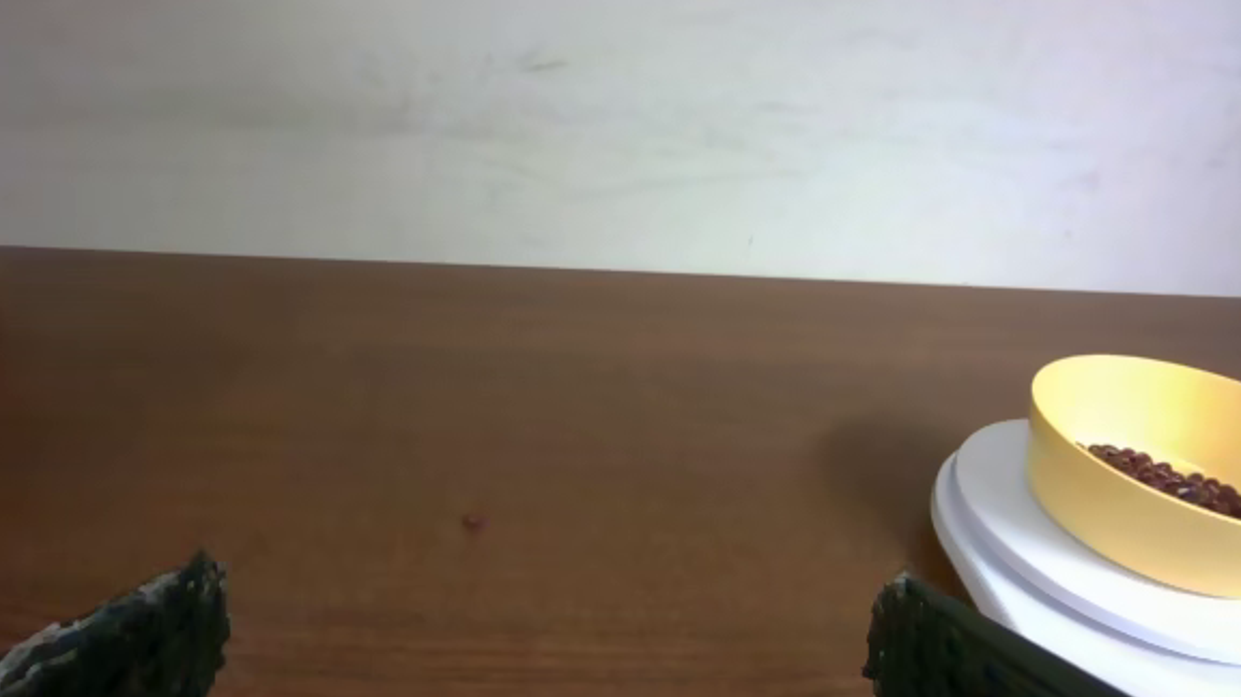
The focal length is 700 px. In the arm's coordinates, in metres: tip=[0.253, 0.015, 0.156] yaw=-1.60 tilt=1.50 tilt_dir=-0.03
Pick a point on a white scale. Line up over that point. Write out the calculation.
White scale: at (1149, 635)
Going straight down, the gripper lands: below the picture
Offset right in the picture ≈ 0.226 m
Offset up in the picture ≈ 0.111 m
Picture right, in the arm's axes = (cos(yaw), sin(yaw)) = (cos(-1.60), sin(-1.60)) = (-0.029, -1.000)
Picture up, in the arm's axes = (-sin(yaw), cos(yaw)) = (1.000, -0.029)
Move = offset right · picture right + offset up · picture up = 0.226 · (-0.029, -1.000) + 0.111 · (1.000, -0.029) = (0.104, -0.229) m
Goal = tip + move = (0.253, 0.015) + (0.104, -0.229) = (0.357, -0.214) m
Distance to move = √(0.104² + (-0.229)²) = 0.252 m
Lined up before the move (within 0.02 m)? 0.252 ≥ 0.02, so no
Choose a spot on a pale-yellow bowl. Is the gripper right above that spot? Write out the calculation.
Pale-yellow bowl: at (1158, 407)
Going straight down, the gripper lands: below the picture
Offset right in the picture ≈ 0.284 m
Offset up in the picture ≈ 0.207 m
Picture right, in the arm's axes = (cos(yaw), sin(yaw)) = (cos(-1.60), sin(-1.60)) = (-0.029, -1.000)
Picture up, in the arm's axes = (-sin(yaw), cos(yaw)) = (1.000, -0.029)
Move = offset right · picture right + offset up · picture up = 0.284 · (-0.029, -1.000) + 0.207 · (1.000, -0.029) = (0.199, -0.290) m
Goal = tip + move = (0.253, 0.015) + (0.199, -0.290) = (0.452, -0.275) m
Distance to move = √(0.199² + (-0.290)²) = 0.352 m
Lined up (within 0.02 m)? 0.352 ≥ 0.02, so no
